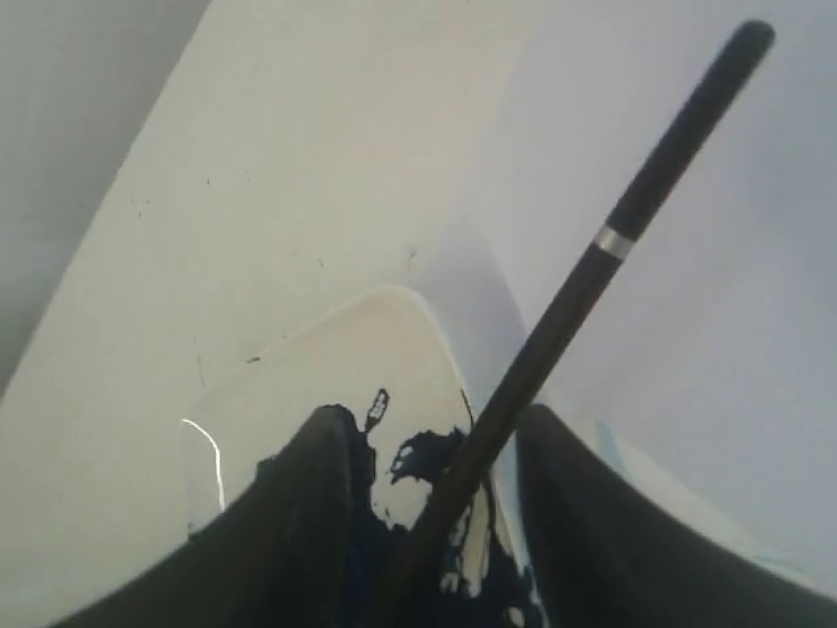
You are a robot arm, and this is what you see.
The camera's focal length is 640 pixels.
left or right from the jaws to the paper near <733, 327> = Right.
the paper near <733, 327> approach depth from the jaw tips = 6 centimetres.
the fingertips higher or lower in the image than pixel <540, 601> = Higher.
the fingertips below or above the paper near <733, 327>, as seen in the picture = Below.
